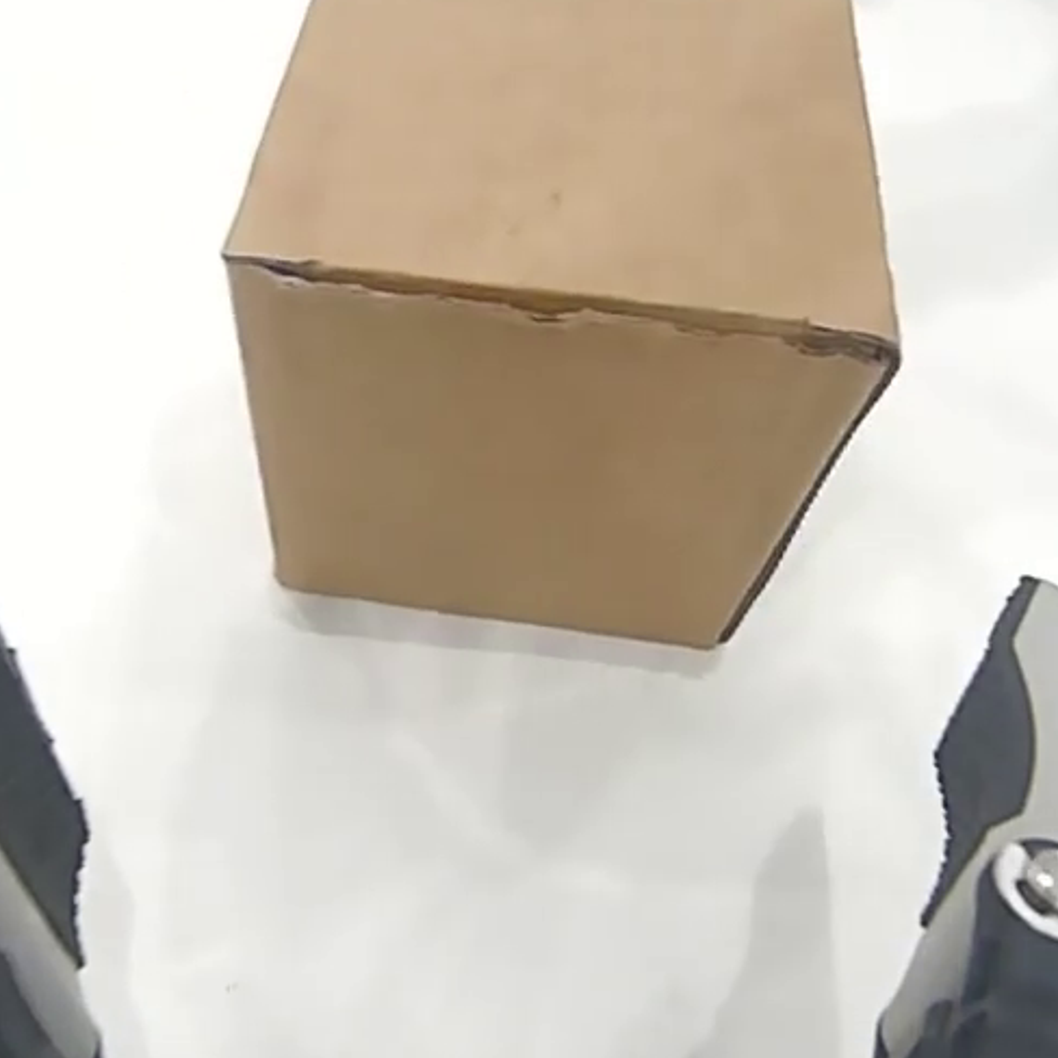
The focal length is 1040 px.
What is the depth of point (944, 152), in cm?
27.1
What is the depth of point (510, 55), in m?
0.15
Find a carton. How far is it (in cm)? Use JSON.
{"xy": [558, 311], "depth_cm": 12.5}
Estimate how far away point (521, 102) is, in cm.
14.1
